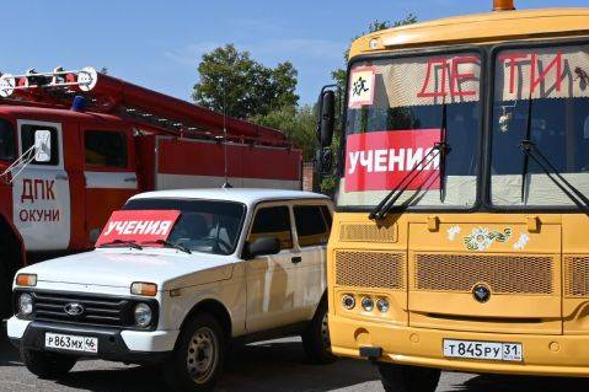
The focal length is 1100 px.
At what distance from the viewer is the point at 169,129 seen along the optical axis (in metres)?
14.2

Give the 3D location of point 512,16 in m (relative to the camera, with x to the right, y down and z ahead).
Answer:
(1.56, -1.29, 7.88)

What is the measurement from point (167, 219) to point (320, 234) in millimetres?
1725

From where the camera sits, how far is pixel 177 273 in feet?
29.5

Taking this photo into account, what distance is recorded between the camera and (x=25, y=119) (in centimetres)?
1222

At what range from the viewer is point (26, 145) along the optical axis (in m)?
12.2

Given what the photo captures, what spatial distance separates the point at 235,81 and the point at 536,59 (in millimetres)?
51567

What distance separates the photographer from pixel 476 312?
7542mm

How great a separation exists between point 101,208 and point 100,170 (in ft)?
1.52

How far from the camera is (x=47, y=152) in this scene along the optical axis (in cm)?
1206

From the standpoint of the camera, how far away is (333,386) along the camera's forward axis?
985 centimetres

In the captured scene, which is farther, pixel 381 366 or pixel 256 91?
pixel 256 91

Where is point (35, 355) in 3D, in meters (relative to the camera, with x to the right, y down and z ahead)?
(-2.25, 1.38, 9.45)

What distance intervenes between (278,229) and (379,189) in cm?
266

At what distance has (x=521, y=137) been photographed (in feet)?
25.0

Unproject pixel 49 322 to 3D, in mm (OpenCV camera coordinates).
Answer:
(-2074, 1073, 9253)

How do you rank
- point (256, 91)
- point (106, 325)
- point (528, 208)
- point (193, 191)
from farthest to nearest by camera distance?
point (256, 91), point (193, 191), point (106, 325), point (528, 208)

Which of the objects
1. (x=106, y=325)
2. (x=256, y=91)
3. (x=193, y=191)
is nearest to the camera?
(x=106, y=325)

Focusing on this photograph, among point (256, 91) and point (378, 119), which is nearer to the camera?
point (378, 119)

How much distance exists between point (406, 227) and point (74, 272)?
3035 millimetres

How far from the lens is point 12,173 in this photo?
11.9 m

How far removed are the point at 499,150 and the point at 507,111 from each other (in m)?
0.29

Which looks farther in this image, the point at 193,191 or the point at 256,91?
the point at 256,91
